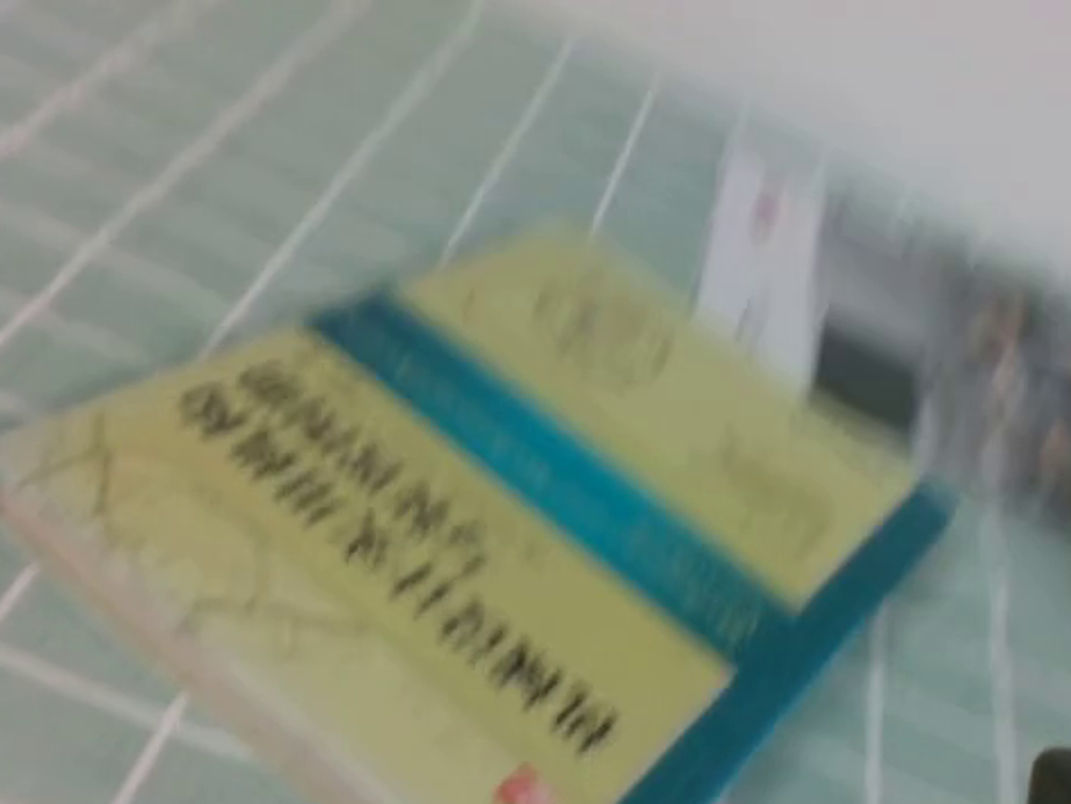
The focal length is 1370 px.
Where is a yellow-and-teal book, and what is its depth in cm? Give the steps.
Pixel: (485, 537)
Edges: (274, 335), (751, 754)
Size in the image = √((751 − 274)² + (754 − 335)²) = 635 px
True size ≈ 19.0 cm
Distance from the camera = focal length × true size ÷ size in the image = 1370 × 19.0 ÷ 635 = 41.0 cm
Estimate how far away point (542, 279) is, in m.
0.50
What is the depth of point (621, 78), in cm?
71.1
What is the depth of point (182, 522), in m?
0.35
